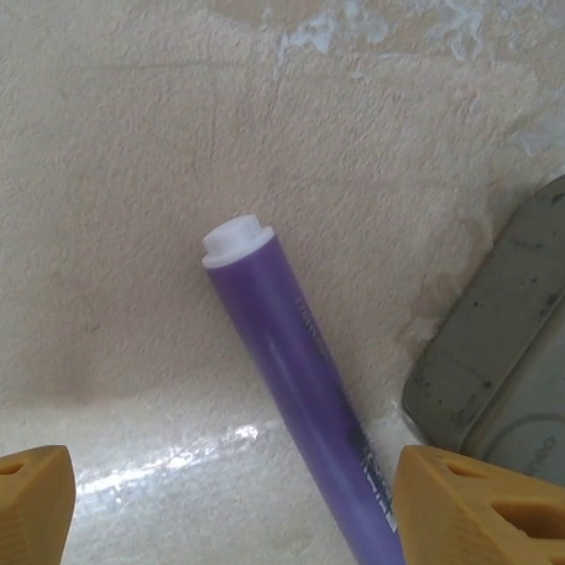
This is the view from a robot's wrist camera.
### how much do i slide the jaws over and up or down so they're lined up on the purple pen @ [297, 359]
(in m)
0.011 metres to the right / 0.019 metres up.

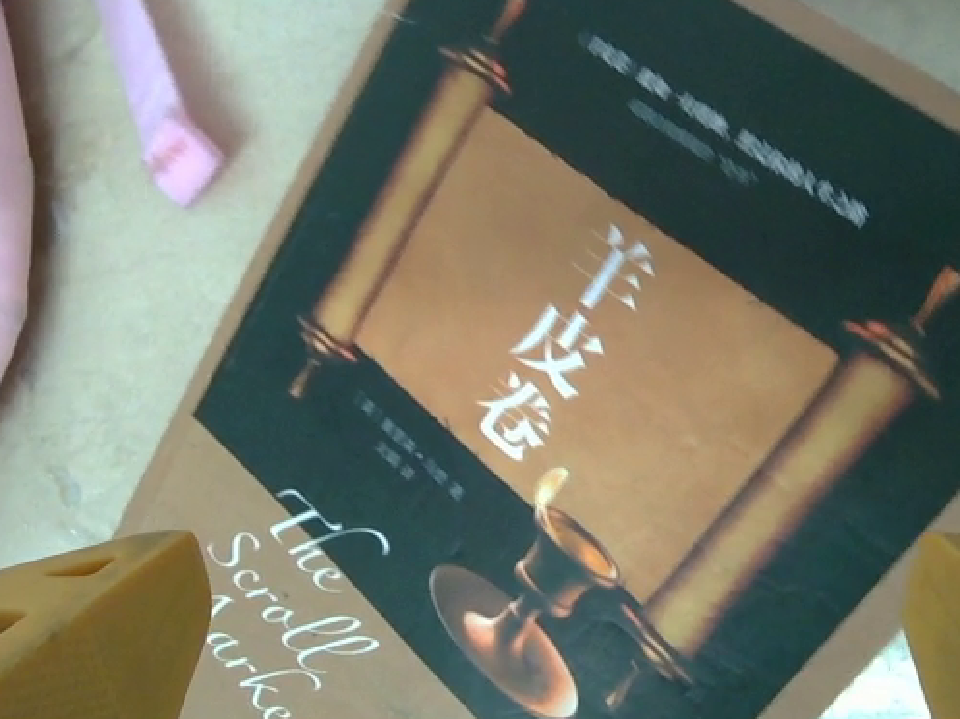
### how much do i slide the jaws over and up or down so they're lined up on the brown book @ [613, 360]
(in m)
0.009 metres to the right / 0.001 metres up.

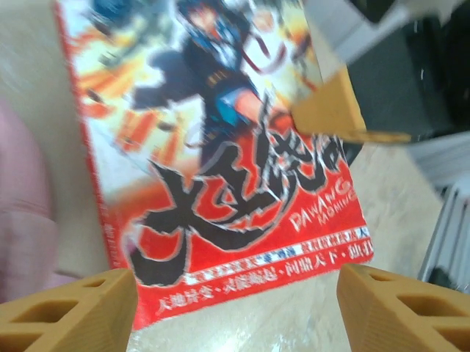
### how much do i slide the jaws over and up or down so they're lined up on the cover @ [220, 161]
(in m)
0.010 metres to the left / 0.007 metres up.

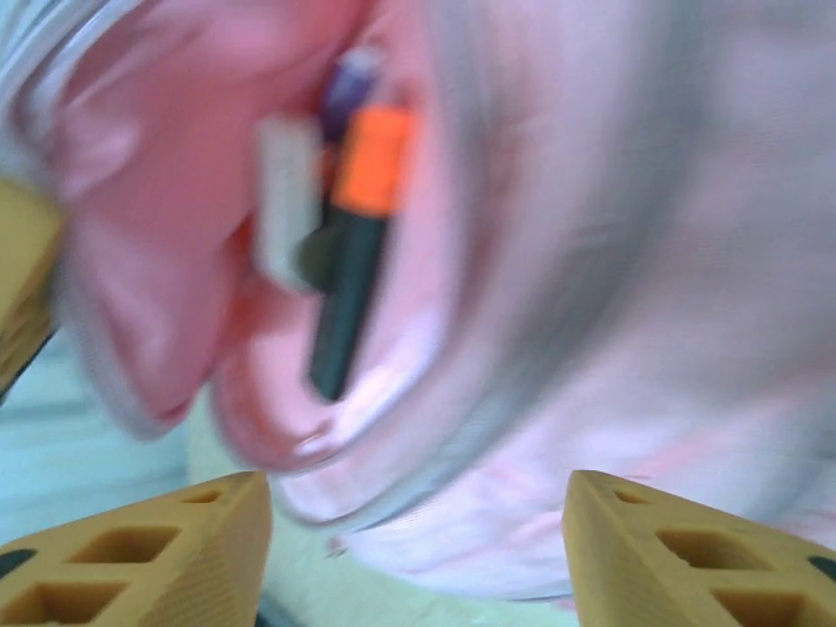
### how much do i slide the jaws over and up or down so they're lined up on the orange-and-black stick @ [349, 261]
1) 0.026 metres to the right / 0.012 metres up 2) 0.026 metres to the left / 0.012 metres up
2

